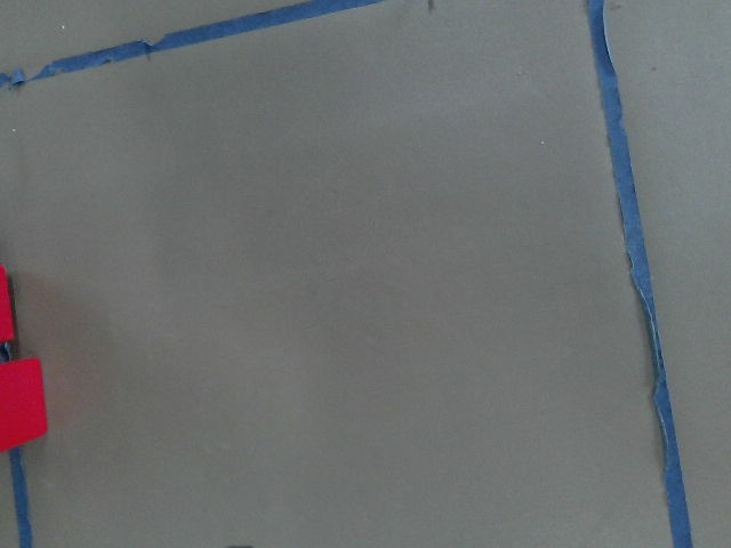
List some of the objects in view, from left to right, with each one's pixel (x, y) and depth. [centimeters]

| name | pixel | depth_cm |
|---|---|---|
| red block | [7, 333] | 32.7 |
| blue tape | [19, 484] | 34.3 |
| red block | [23, 417] | 32.3 |
| blue tape | [295, 16] | 32.5 |
| blue tape | [608, 79] | 29.9 |

